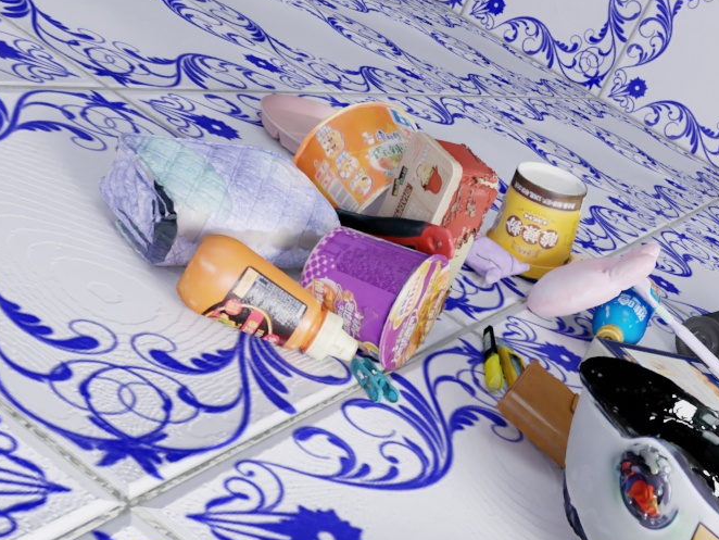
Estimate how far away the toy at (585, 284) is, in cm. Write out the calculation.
Opposite edges: (526, 303), (657, 259)
Real size ≈ 15.9 cm
Size in the image = sqrt((657 - 526)^2 + (303 - 259)^2) = 138 px
Focal length ≈ 1000 px
Depth = focal length * real size / size in the image = 1000 * 15.9 / 138 = 115.2 cm
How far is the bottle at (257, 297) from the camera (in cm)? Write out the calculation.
Opposite edges: (188, 263), (359, 348)
Real size ≈ 15.4 cm
Size in the image = sqrt((359 - 188)^2 + (348 - 263)^2) = 191 px
Depth = focal length * real size / size in the image = 1000 * 15.4 / 191 = 80.6 cm
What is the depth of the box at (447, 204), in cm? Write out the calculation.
Opposite edges: (416, 131), (450, 287)
Real size ≈ 15.3 cm
Size in the image = sqrt((450 - 416)^2 + (287 - 131)^2) = 160 px
Depth = focal length * real size / size in the image = 1000 * 15.3 / 160 = 95.6 cm
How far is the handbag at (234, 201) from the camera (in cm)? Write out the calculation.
Opposite edges: (101, 195), (335, 210)
Real size ≈ 21.1 cm
Size in the image = sqrt((335 - 101)^2 + (210 - 195)^2) = 234 px
Depth = focal length * real size / size in the image = 1000 * 21.1 / 234 = 90.2 cm
